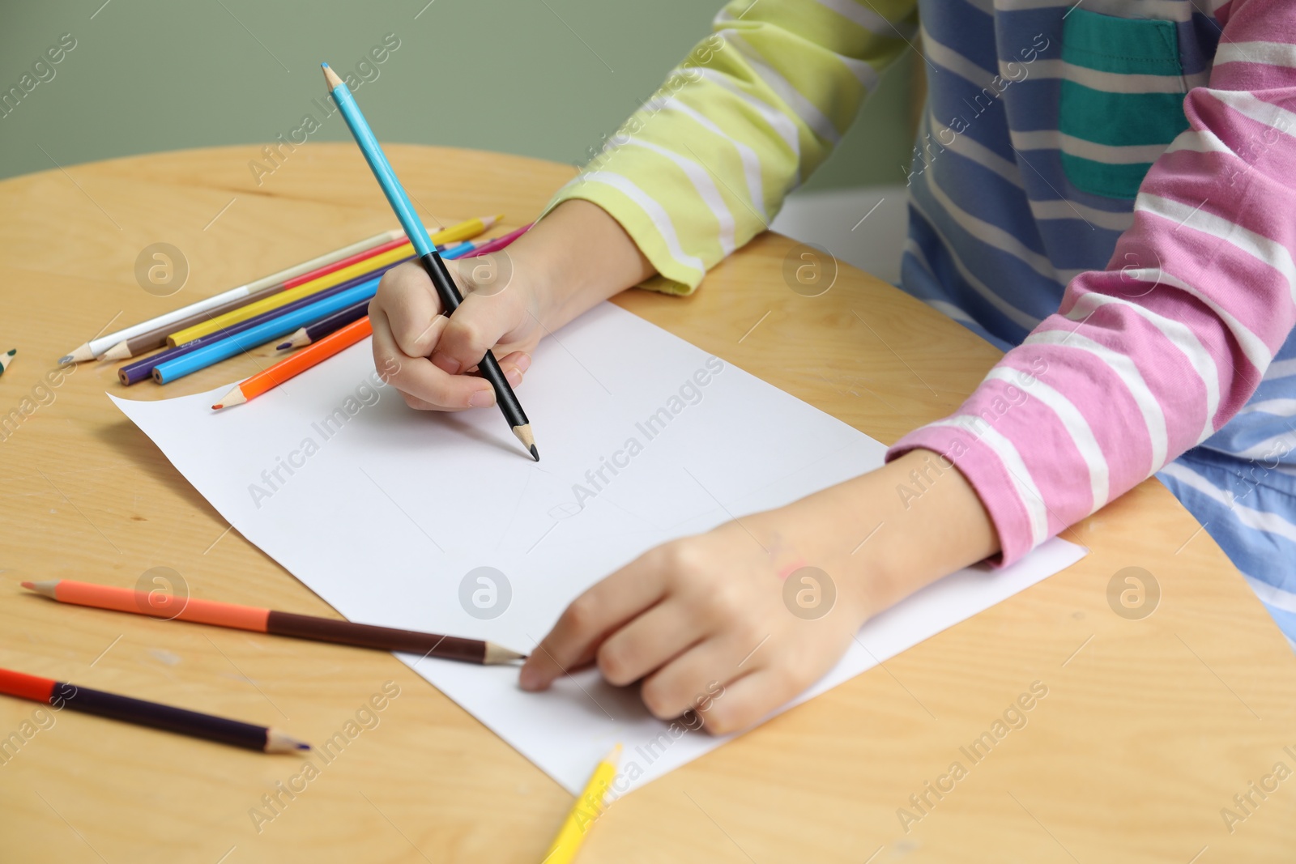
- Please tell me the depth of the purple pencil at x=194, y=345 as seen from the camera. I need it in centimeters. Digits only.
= 54.3
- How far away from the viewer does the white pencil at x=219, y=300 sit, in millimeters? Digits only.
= 569
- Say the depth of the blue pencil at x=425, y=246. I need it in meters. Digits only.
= 0.517
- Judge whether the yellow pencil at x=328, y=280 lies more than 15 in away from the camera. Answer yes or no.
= Yes.
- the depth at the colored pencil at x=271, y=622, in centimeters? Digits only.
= 41.7
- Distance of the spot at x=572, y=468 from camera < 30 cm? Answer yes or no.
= No.
